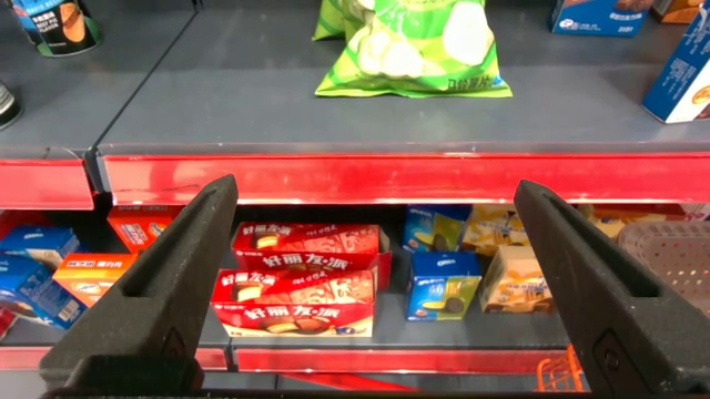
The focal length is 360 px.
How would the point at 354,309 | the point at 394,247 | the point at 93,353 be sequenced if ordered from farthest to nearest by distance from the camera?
the point at 394,247, the point at 354,309, the point at 93,353

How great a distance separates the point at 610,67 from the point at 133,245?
685 millimetres

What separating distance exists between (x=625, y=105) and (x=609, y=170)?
0.083 m

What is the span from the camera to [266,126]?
30.0 cm

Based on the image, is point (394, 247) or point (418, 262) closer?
point (418, 262)

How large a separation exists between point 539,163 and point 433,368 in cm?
42.6

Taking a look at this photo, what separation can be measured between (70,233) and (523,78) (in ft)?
2.248

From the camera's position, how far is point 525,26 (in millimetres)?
464

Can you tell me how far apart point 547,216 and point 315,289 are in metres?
0.437

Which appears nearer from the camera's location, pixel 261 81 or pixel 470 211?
pixel 261 81

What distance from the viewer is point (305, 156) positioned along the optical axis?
0.929 ft

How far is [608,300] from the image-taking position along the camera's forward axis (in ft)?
0.258

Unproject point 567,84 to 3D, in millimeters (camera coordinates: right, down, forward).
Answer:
(215, -115, 365)

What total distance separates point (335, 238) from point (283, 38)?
27.5 cm

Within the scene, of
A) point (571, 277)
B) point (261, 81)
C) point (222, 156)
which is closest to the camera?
point (571, 277)

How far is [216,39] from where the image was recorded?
41.6cm

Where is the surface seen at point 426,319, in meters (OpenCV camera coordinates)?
(0.116, 0.195, 0.584)

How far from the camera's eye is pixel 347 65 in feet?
1.018

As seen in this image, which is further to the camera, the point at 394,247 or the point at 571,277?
the point at 394,247

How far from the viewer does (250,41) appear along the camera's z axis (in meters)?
0.411

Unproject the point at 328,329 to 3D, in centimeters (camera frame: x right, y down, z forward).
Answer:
(-3.9, 19.9, 55.0)

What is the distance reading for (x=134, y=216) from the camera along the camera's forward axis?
53.0cm

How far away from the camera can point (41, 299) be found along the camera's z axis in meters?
0.553
